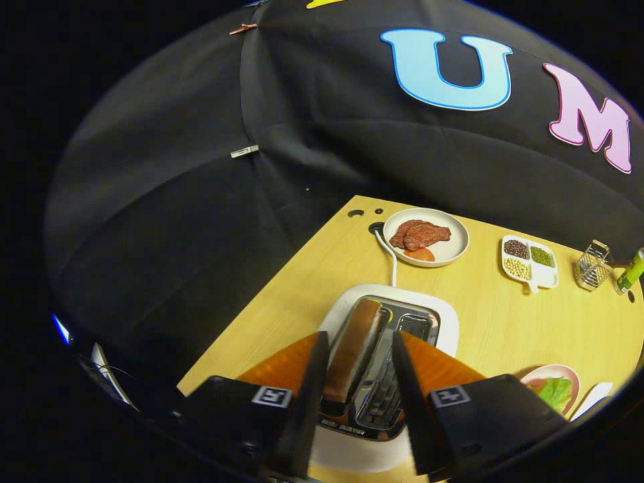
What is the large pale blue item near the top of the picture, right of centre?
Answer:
A letter U
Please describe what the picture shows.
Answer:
A two-fingered gripper is positioned over a toaster holding a slice of bread on a light wooden table, with plates of food nearby and a black fabric backdrop bearing large colourful letters.
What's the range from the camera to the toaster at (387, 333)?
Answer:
15.8 centimeters
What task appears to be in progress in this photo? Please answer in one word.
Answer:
Toasting
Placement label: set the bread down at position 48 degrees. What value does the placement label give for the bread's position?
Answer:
The label gives a position of 48 degrees.
